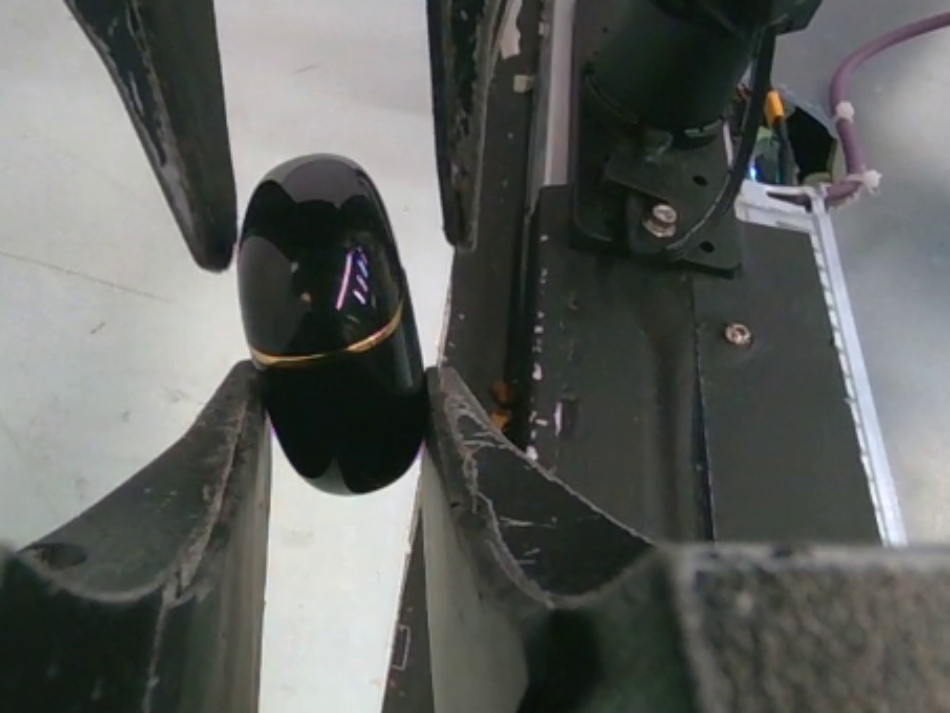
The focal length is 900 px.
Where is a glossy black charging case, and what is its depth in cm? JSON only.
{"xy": [326, 328], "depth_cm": 11.6}
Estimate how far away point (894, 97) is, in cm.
47.8
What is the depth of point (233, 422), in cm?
11.5
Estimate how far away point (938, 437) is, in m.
0.326
